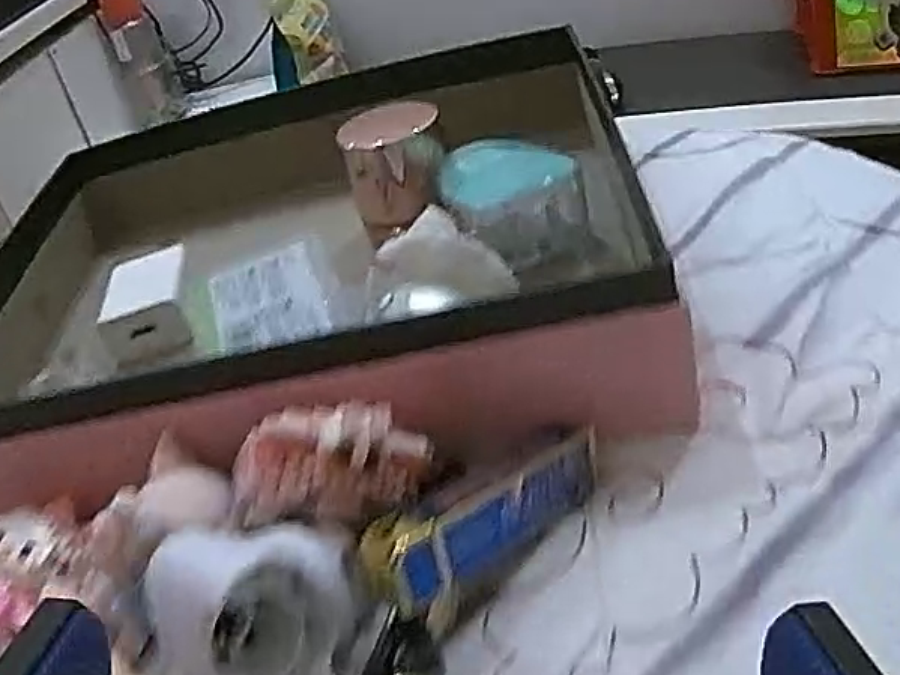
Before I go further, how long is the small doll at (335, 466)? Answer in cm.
5.6 cm.
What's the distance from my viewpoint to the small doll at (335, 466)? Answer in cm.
24.7 cm.
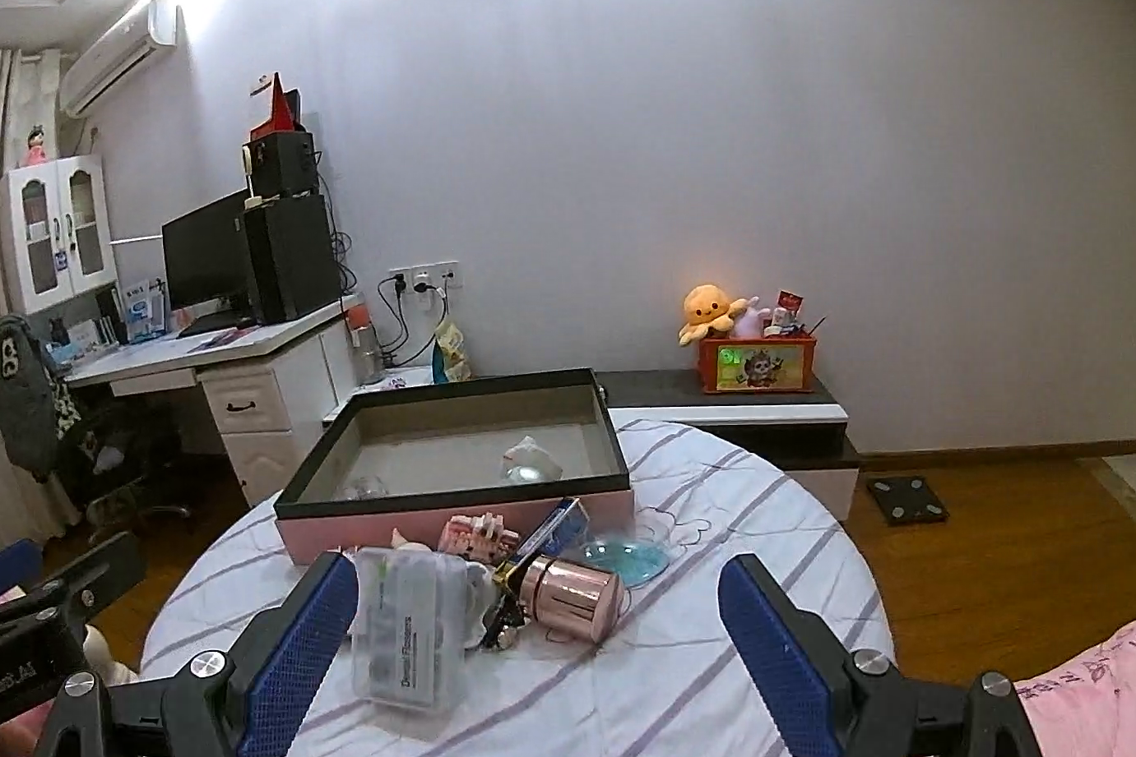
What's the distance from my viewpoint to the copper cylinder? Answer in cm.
28.2 cm.
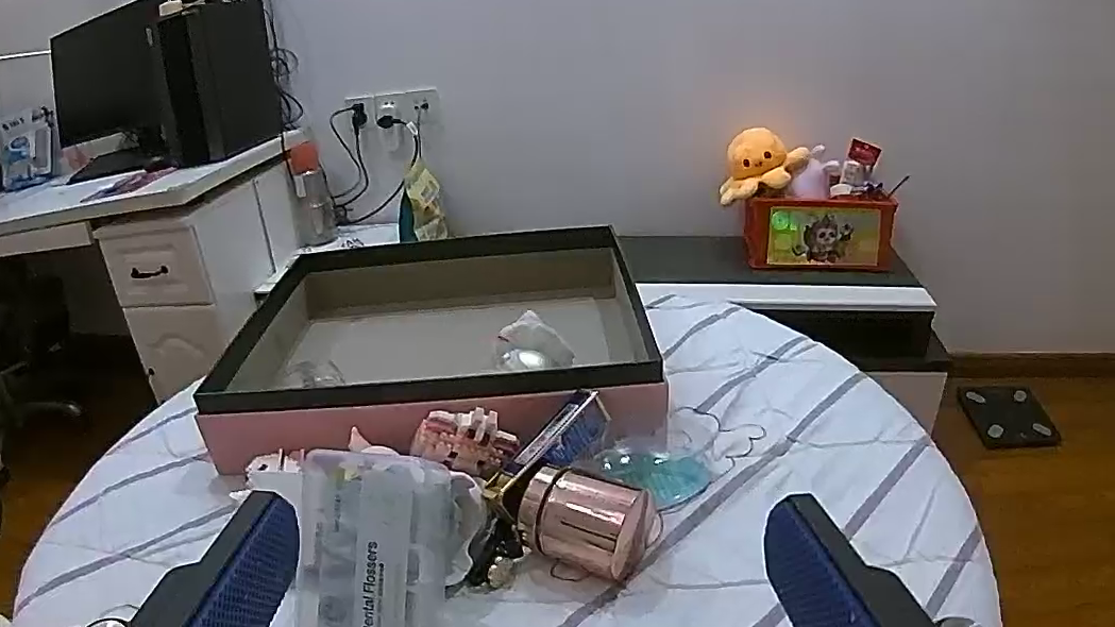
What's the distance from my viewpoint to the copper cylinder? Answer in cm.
28.1 cm.
